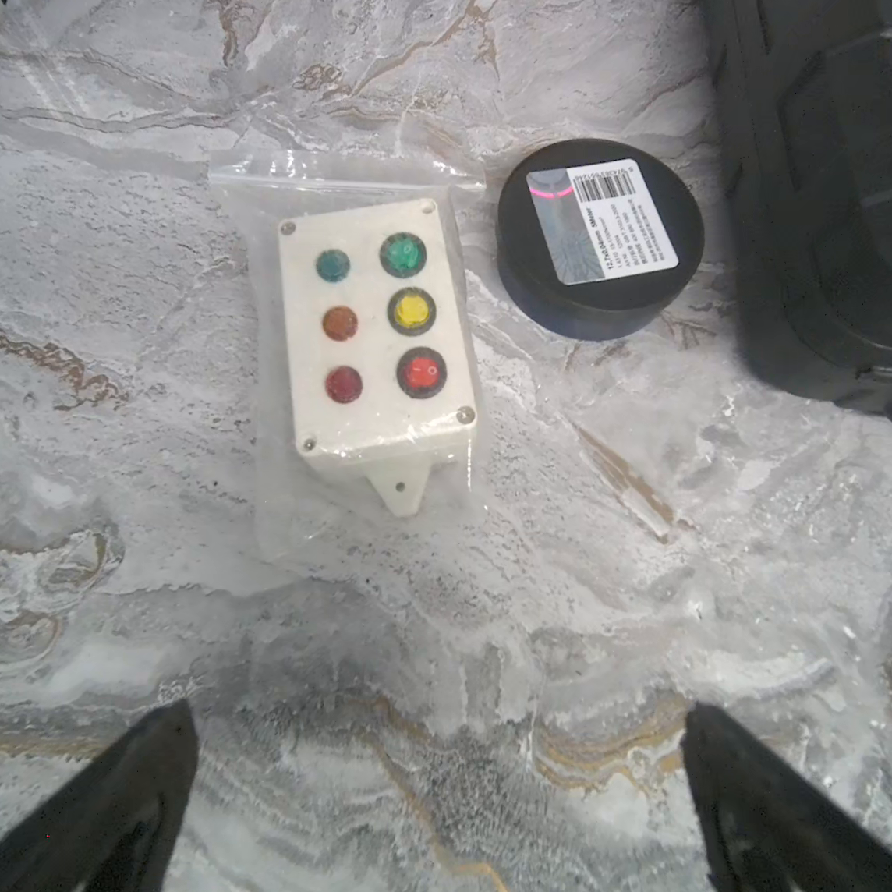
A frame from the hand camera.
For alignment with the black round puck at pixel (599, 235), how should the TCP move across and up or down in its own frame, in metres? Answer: It's 0.064 metres to the right and 0.063 metres up in the gripper's frame.
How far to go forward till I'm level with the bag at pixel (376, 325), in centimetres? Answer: About 10.8 centimetres along the axis.
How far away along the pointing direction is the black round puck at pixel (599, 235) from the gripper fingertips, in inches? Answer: The black round puck at pixel (599, 235): 6.2 inches.
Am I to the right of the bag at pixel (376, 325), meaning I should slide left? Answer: Yes.
